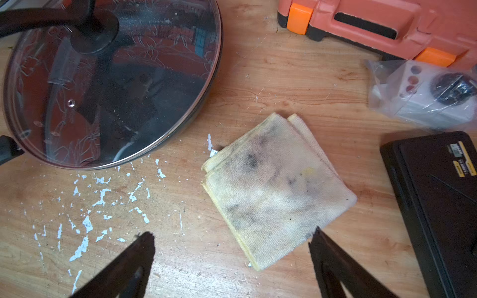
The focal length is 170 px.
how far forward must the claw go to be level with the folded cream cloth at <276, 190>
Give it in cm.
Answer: Around 12.1 cm forward.
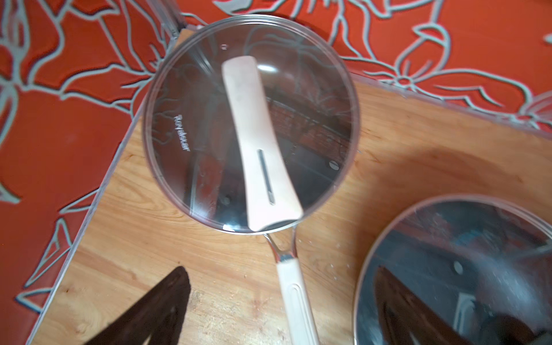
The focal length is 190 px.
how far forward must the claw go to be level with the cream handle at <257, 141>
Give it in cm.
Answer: Around 13.7 cm forward.
